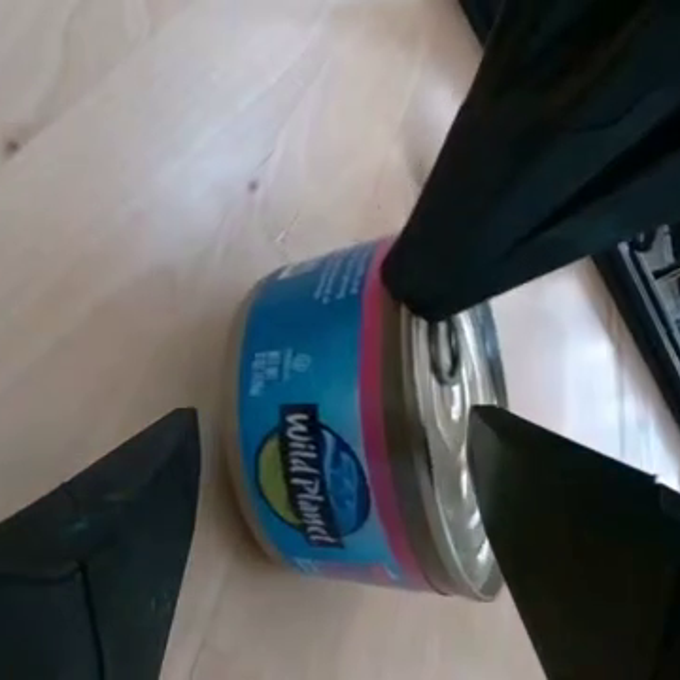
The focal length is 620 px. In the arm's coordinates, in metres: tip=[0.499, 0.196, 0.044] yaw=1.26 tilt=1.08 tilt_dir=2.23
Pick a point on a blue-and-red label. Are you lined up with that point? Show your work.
Blue-and-red label: at (314, 444)
Where the gripper would land, going straight down: (174, 481)
Error right in the picture ≈ 0.007 m
Error up in the picture ≈ 0.003 m
Picture right, in the arm's axes = (cos(yaw), sin(yaw)) = (cos(1.26), sin(1.26)) = (0.306, 0.952)
Picture up, in the arm's axes = (-sin(yaw), cos(yaw)) = (-0.952, 0.306)
Move = error right · picture right + error up · picture up = 0.007 · (0.306, 0.952) + 0.003 · (-0.952, 0.306) = (-0.001, 0.008) m
Target = tip + move = (0.499, 0.196) + (-0.001, 0.008) = (0.498, 0.204) m
Length of the move = √((-0.001)² + 0.008²) = 0.008 m
Lined up (within 0.02 m)? 0.008 < 0.02, so yes
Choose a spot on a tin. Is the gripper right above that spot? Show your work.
Tin: at (365, 378)
Where the gripper would land, going straight down: (174, 481)
Error right in the picture ≈ 0.005 m
Error up in the picture ≈ 0.012 m
Picture right, in the arm's axes = (cos(yaw), sin(yaw)) = (cos(1.26), sin(1.26)) = (0.306, 0.952)
Picture up, in the arm's axes = (-sin(yaw), cos(yaw)) = (-0.952, 0.306)
Move = error right · picture right + error up · picture up = 0.005 · (0.306, 0.952) + 0.012 · (-0.952, 0.306) = (-0.010, 0.008) m
Target = tip + move = (0.499, 0.196) + (-0.010, 0.008) = (0.489, 0.204) m
Length of the move = √((-0.010)² + 0.008²) = 0.013 m
Lined up (within 0.02 m)? 0.013 < 0.02, so yes
